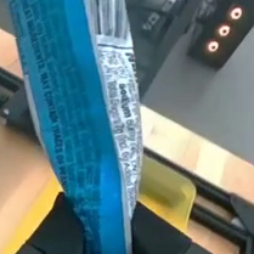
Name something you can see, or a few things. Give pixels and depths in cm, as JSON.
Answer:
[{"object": "blue bar", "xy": [97, 250], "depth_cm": 8.7}]

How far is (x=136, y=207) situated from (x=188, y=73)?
244.5cm

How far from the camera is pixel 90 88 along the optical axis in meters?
0.087

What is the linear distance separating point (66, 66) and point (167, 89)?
2.224 m

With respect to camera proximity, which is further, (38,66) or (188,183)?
(188,183)

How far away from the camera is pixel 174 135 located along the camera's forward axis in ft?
2.462

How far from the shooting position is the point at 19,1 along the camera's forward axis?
0.091 m

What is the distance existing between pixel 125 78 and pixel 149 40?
2174 millimetres

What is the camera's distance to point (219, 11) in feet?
7.935

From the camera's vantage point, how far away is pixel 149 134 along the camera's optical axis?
28.53 inches

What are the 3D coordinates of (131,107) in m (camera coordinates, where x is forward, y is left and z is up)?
(0.095, -0.001, 0.004)

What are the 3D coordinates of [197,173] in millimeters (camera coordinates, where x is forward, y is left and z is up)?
(705, -117, -80)

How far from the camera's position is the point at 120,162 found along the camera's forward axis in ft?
0.290

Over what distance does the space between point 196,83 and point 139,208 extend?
2.400 m

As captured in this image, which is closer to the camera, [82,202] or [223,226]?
[82,202]

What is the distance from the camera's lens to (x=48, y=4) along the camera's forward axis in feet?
0.289

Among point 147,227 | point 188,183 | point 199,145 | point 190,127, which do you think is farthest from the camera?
point 190,127

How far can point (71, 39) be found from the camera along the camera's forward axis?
0.087m
